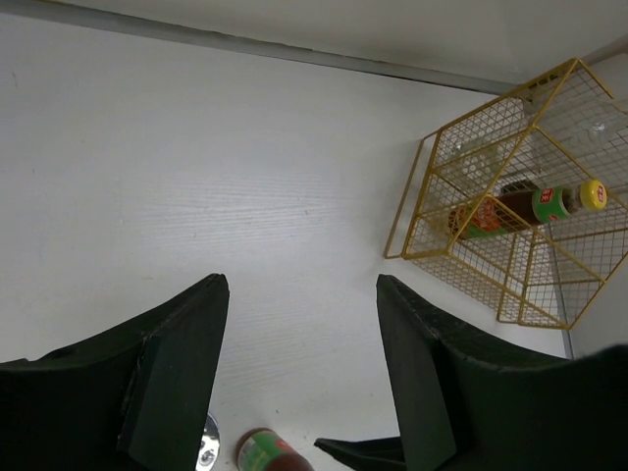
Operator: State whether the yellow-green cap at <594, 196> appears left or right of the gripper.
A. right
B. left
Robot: A.
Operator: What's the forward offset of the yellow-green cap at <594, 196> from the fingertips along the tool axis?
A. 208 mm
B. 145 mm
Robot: A.
